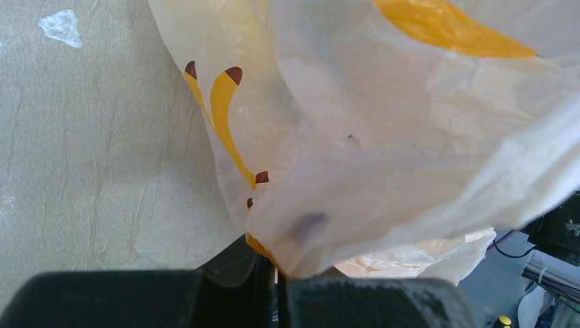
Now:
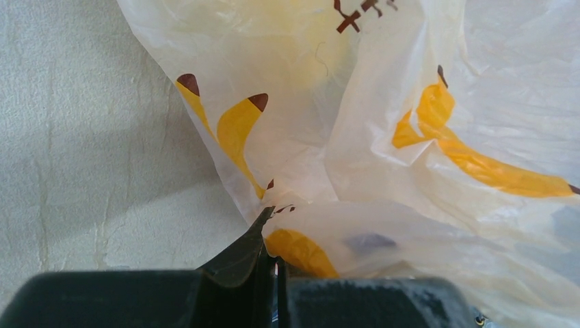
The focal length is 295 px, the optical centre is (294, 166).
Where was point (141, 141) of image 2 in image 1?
[169, 151]
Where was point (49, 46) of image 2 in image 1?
[116, 84]
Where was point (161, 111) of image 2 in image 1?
[184, 129]
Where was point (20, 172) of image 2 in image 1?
[86, 170]
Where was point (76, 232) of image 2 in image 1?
[116, 220]
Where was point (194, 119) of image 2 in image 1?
[207, 136]
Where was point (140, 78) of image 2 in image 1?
[171, 105]
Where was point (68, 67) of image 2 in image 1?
[126, 98]
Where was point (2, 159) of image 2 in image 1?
[76, 160]
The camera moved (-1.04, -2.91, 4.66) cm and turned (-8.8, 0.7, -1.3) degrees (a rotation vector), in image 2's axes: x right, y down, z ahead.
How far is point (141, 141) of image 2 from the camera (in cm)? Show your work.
Match in image 1: (169, 151)
Lens distortion: small
Corrected for the turn = (169, 151) rotated by (8.8, -0.7, 1.3) degrees = (163, 102)
Shift in y = 102 - 141 = -39 px
Pixels from centre = 102 - 166 = -64 px
Depth = (focal length * move down - pixels from centre * move ahead) / shift = (295 * (-2.91) - (-64) * 4.66) / (-39) = (-858.45 - (-298.24)) / (-39) = -560.21 / (-39) = 14.4 cm
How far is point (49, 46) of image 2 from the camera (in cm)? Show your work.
Match in image 1: (116, 84)
Lens distortion: small
Corrected for the turn = (116, 84) rotated by (8.8, -0.7, 1.3) degrees = (103, 27)
Shift in x = 103 - 49 = 54 px
Pixels from centre = 103 - 294 = -191 px
Depth = (focal length * move right - pixels from centre * move ahead) / shift = (295 * (-1.04) - (-191) * 4.66) / 54 = (-306.8 - (-890.06)) / 54 = 583.26 / 54 = 10.8 cm
